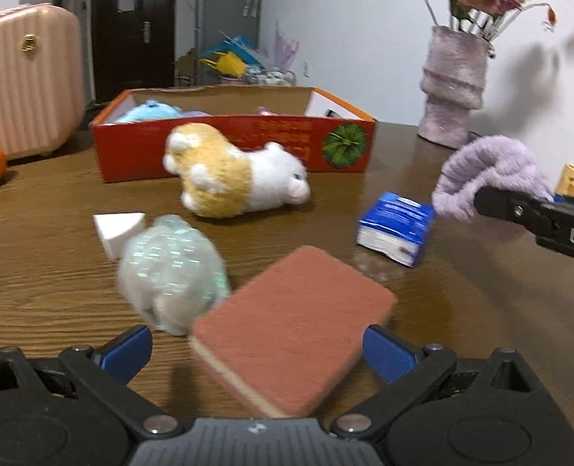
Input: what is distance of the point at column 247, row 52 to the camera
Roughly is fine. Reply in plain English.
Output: Depth: 217cm.
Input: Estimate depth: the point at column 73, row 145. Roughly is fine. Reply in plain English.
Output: That's 43cm.
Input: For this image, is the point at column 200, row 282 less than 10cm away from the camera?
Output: no
